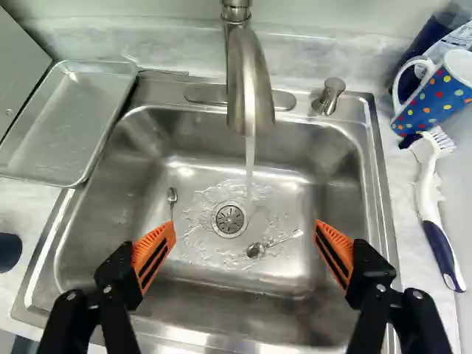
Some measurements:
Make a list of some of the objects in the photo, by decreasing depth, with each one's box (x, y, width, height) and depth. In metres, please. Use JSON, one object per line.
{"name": "metal spoon", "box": [167, 187, 11, 34], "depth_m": 0.546}
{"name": "sink drain strainer", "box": [212, 201, 35, 37], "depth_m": 0.540}
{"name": "stainless steel sink", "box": [13, 72, 385, 281], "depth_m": 0.485}
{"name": "metal baking tray", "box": [0, 60, 137, 127], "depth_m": 0.382}
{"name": "metal faucet", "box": [311, 77, 35, 39], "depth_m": 0.377}
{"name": "white and blue brush", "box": [402, 126, 64, 167], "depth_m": 0.312}
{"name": "metal faucet", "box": [221, 0, 54, 136], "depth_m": 0.171}

